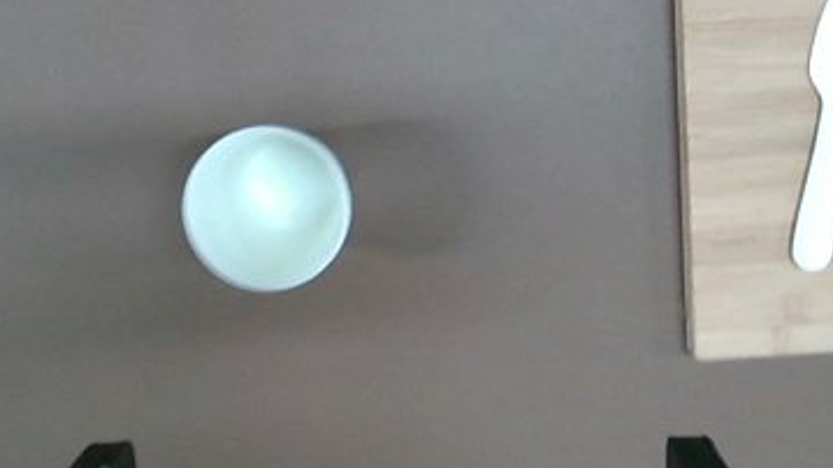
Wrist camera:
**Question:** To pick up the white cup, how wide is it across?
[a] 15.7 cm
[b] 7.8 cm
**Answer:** b

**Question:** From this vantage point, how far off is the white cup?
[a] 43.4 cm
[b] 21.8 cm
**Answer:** a

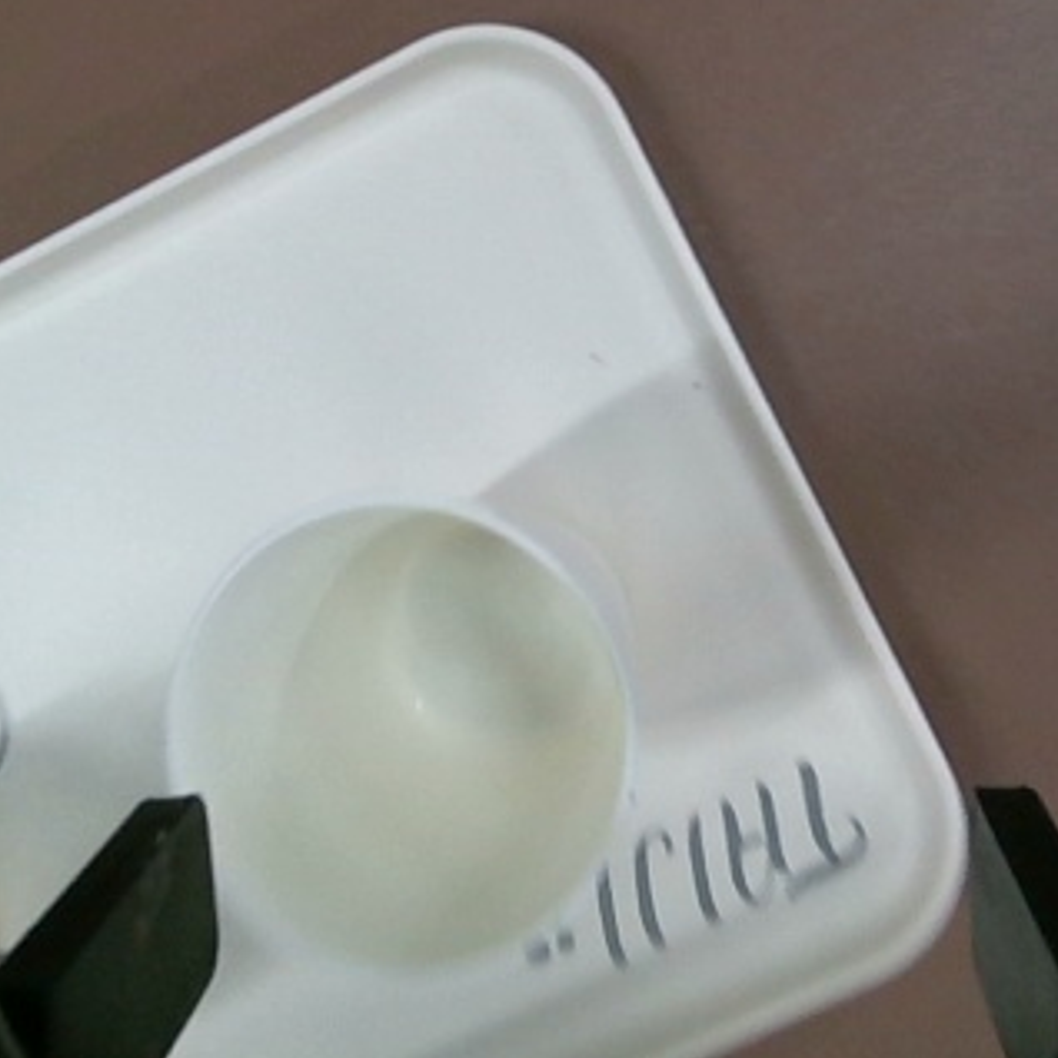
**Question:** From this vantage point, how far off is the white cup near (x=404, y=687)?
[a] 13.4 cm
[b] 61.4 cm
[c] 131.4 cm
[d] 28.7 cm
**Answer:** d

